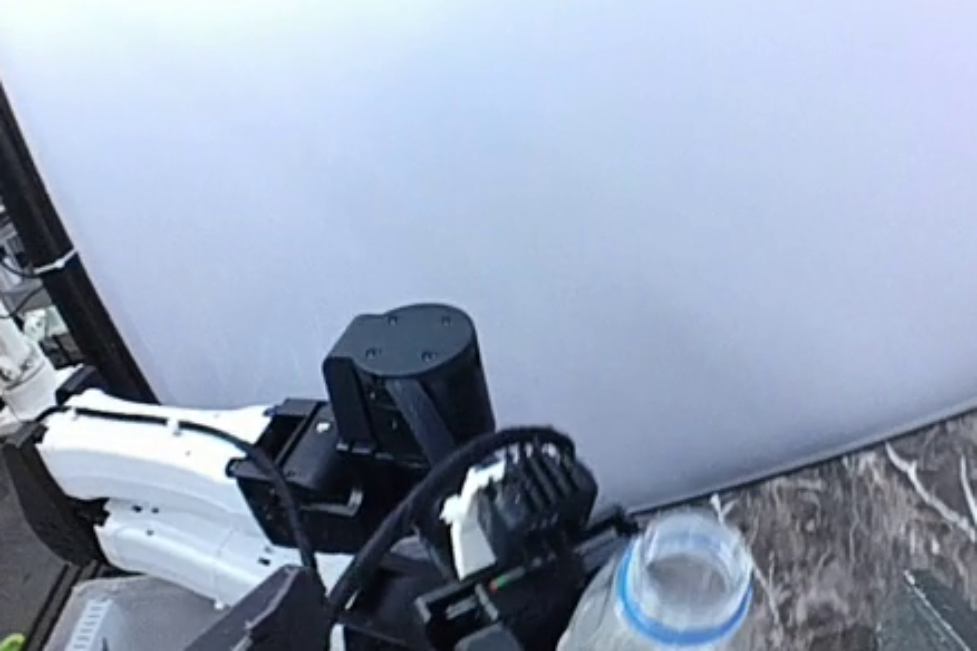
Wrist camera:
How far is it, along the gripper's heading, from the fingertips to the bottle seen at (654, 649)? 4.0 cm forward.
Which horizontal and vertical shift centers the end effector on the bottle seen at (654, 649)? Shift it 1.2 cm right and 7.0 cm down.
